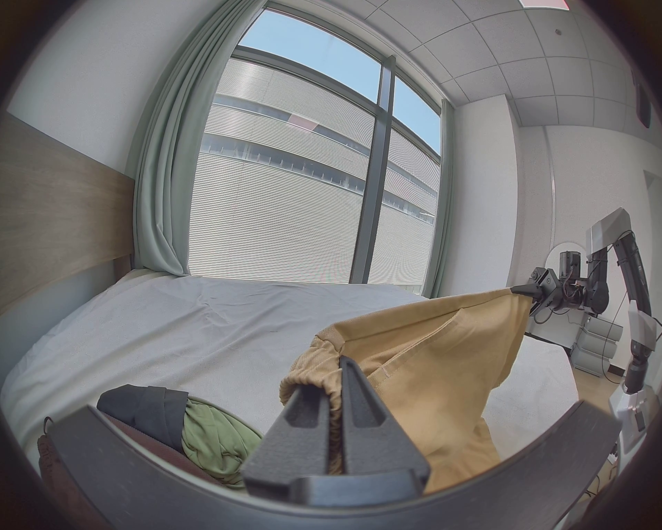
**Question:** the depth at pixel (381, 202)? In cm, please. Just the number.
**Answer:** 152.5

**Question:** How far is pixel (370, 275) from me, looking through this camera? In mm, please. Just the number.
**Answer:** 1579

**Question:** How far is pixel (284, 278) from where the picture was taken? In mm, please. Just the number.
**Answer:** 1271

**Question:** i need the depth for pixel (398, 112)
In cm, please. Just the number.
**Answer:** 150.3

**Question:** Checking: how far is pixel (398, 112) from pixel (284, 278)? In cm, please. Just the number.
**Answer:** 205.8

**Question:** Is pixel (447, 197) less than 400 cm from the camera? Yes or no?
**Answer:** yes

